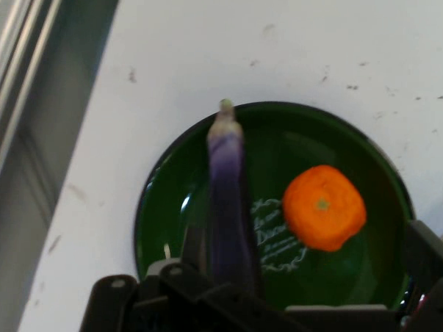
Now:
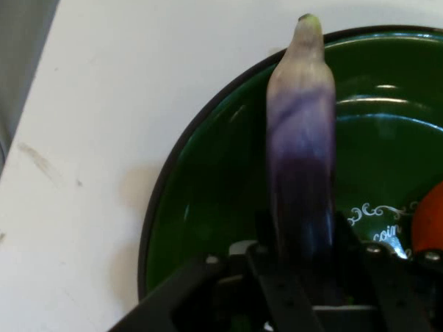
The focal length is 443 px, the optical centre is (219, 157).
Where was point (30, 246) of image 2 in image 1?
[74, 243]
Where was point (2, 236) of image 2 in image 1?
[59, 237]
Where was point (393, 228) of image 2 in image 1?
[275, 211]
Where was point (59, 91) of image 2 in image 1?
[90, 152]
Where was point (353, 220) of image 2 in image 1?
[254, 209]
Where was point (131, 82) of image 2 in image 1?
[130, 144]
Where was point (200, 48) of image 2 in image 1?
[167, 121]
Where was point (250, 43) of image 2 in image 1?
[195, 116]
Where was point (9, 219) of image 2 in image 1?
[62, 228]
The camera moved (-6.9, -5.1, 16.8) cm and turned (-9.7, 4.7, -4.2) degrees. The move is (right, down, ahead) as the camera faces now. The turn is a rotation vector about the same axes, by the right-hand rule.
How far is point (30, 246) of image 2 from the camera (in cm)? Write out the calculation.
Match in image 1: (74, 243)
Lens distortion: small
Without the rotation = (74, 243) rotated by (9.7, -4.7, 4.2) degrees = (32, 156)
Disparity in y = 156 − 246 = -90 px
Pixels from centre = 156 − 157 = -1 px
Depth = (focal length × move down − pixels from centre × move ahead) / disparity = (443 × (-5.1) − (-1) × 16.8) / (-90) = (-2259.3 − (-16.8)) / (-90) = -2242.5 / (-90) = 24.9 cm
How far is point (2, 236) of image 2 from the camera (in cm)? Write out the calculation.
Match in image 1: (59, 237)
Lens distortion: small
Without the rotation = (59, 237) rotated by (9.7, -4.7, 4.2) degrees = (16, 149)
Disparity in y = 149 − 236 = -87 px
Pixels from centre = 149 − 157 = -8 px
Depth = (focal length × move down − pixels from centre × move ahead) / disparity = (443 × (-5.1) − (-8) × 16.8) / (-87) = (-2259.3 − (-134.4)) / (-87) = -2124.9 / (-87) = 24.4 cm
